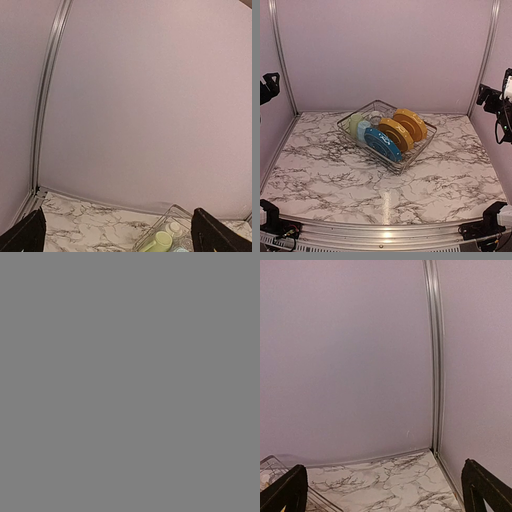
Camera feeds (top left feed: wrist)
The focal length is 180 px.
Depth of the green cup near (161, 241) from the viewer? 43.4 cm
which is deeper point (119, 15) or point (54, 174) Point (54, 174)
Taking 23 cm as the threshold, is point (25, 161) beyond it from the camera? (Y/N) Y
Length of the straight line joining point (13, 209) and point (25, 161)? 18.0 cm
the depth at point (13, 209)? 47.9 cm
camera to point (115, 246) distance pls 50.8 cm
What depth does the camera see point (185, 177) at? 68.1 cm
